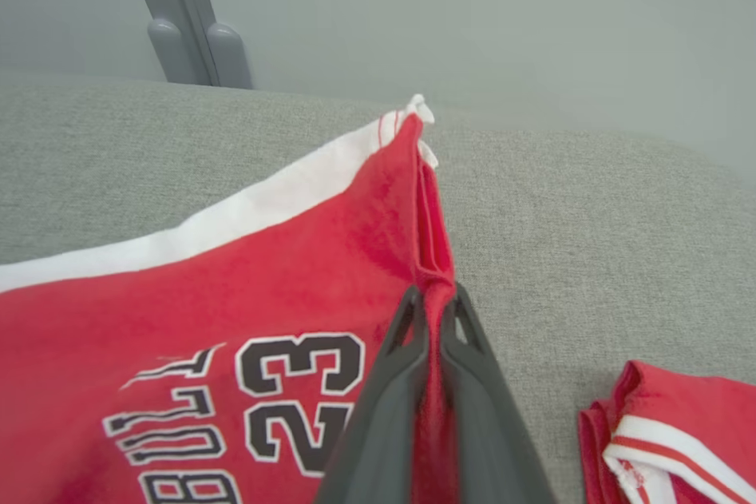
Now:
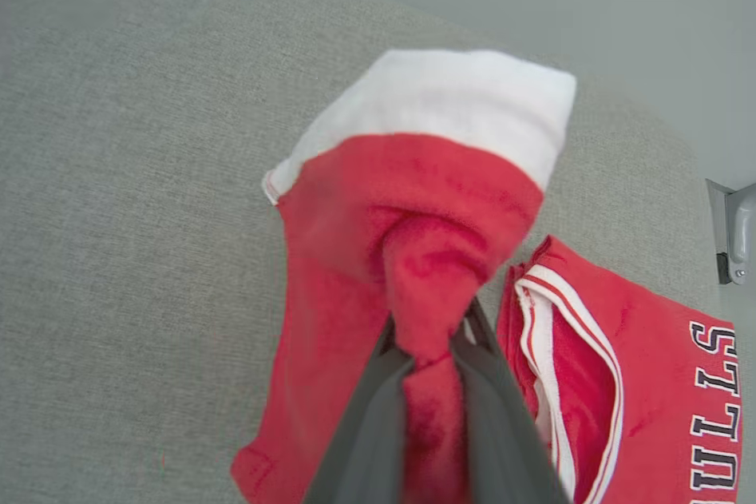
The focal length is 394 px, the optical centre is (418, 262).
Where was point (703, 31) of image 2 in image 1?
[688, 45]
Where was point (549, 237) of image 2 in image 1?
[631, 363]
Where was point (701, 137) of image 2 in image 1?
[714, 151]
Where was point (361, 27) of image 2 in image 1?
[306, 137]
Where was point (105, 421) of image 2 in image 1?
out of view
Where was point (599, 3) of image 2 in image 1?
[568, 47]
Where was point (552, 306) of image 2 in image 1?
[672, 477]
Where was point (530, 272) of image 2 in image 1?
[621, 430]
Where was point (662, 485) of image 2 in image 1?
out of view
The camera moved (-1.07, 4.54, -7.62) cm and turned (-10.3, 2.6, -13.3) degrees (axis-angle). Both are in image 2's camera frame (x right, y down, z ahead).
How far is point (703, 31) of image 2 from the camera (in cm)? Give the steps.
Same point in image 1: (688, 45)
Lens distortion: too large to triangulate
Depth ≈ 52.7 cm
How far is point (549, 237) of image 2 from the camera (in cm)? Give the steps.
Same point in image 1: (631, 363)
Lens distortion: small
With the camera's turn undone = (631, 363) rotated by (10.3, -2.6, 13.3) degrees = (582, 330)
Disparity in y = 330 - 237 = 93 px
Pixels from centre = 330 - 262 = 68 px
Depth = (focal length · move down - pixels from centre · move ahead) / disparity = (394 · 4.54 - 68 · (-7.62)) / 93 = (1788.76 - (-518.16)) / 93 = 2306.92 / 93 = 24.8 cm
